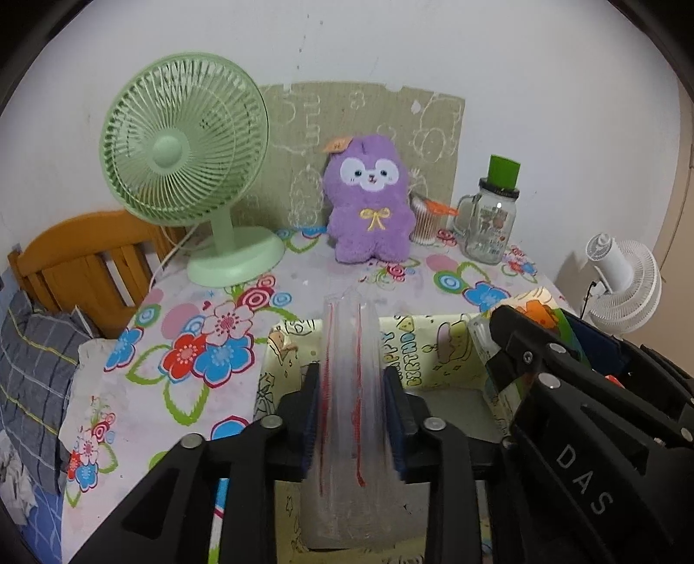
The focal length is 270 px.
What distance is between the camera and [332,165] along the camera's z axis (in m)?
0.383

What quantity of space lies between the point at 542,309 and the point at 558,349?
0.048 m

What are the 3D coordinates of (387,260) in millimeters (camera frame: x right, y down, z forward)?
(59, -66, 405)

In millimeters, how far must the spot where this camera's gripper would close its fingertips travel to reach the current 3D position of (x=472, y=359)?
123

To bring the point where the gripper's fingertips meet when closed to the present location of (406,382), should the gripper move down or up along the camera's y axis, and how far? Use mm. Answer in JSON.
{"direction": "down", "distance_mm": 30}

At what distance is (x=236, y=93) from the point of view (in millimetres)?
189

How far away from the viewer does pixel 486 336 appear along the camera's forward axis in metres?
0.146

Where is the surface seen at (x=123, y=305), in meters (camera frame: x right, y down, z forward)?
(-0.658, 0.008, 0.569)

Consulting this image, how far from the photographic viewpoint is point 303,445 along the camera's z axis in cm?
6.6

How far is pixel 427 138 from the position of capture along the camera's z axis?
1.344 ft

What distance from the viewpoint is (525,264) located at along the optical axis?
1.415ft

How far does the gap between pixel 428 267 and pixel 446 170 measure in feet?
0.710

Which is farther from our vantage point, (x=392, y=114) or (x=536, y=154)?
(x=536, y=154)

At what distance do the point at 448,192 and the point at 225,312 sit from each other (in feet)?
1.508

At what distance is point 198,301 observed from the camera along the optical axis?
0.334m

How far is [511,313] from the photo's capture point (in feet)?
0.345

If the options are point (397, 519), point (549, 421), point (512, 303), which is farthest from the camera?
point (397, 519)

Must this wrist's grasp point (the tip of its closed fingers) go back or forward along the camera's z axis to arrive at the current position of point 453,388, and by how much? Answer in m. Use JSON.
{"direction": "forward", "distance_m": 0.092}

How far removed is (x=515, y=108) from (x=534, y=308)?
52.0cm

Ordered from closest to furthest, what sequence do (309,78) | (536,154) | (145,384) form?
(145,384)
(309,78)
(536,154)

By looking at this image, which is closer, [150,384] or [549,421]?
[549,421]

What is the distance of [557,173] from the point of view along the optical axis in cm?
43.7

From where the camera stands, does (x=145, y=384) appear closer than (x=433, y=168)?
Yes

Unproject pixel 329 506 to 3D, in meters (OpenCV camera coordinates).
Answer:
(-0.007, 0.073, 0.075)

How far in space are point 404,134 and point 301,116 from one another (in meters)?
0.186

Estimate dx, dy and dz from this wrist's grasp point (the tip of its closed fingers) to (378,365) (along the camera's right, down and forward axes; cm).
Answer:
(1.2, -1.0, -2.5)

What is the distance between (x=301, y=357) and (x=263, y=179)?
0.393m
